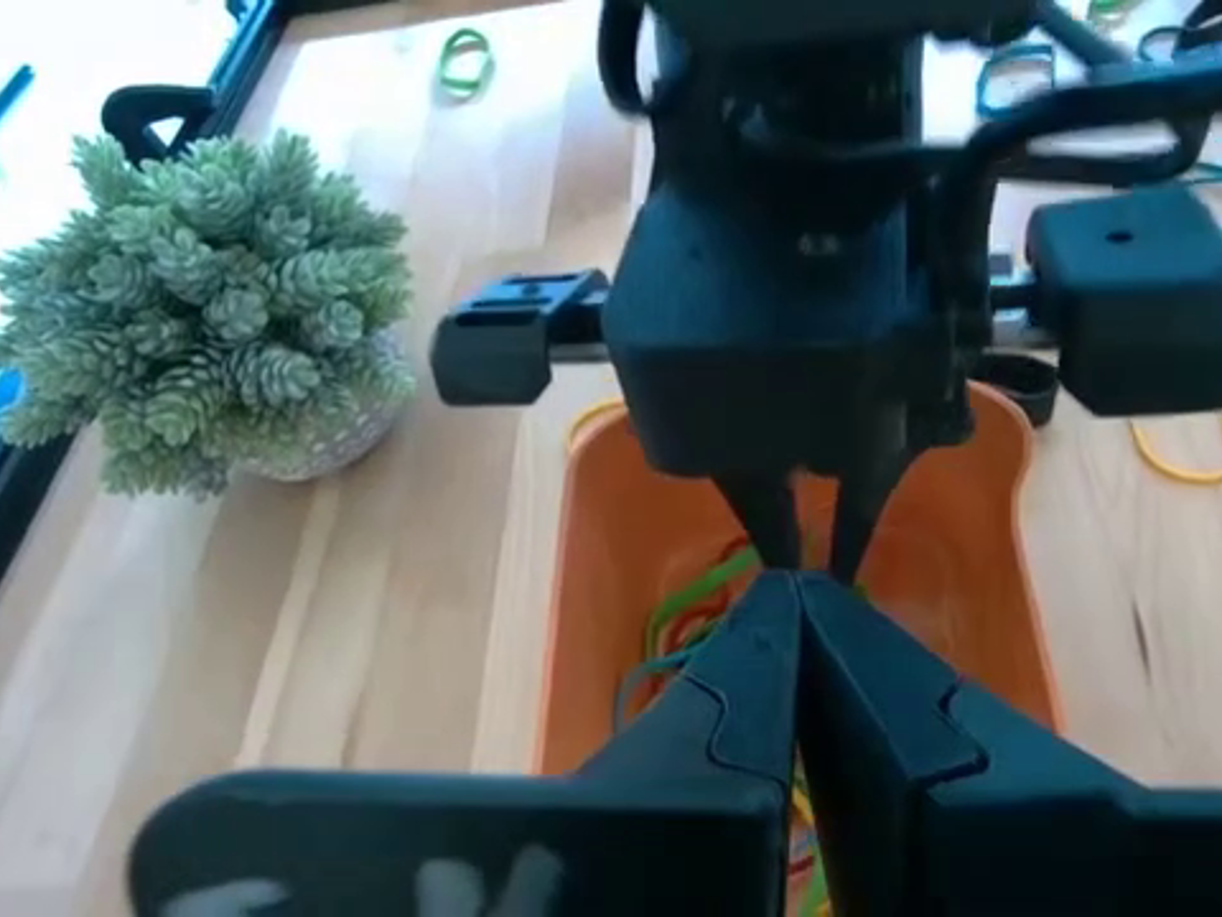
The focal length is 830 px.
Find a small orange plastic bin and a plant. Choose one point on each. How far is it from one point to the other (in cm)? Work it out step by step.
Small orange plastic bin: pixel (647, 526), depth ≈ 30.2 cm
Plant: pixel (207, 296), depth ≈ 28.2 cm
Difference in the image plane ≈ 17.1 cm
Depth difference = 30.2 - 28.2 = 2.0 cm
Total distance = sqrt(difference in the image plane^2 + depth difference^2) = sqrt(17.1^2 + 2.0^2) = 17.2 cm
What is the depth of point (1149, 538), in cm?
30.4
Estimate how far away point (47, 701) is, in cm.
33.5
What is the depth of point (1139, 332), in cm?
16.0
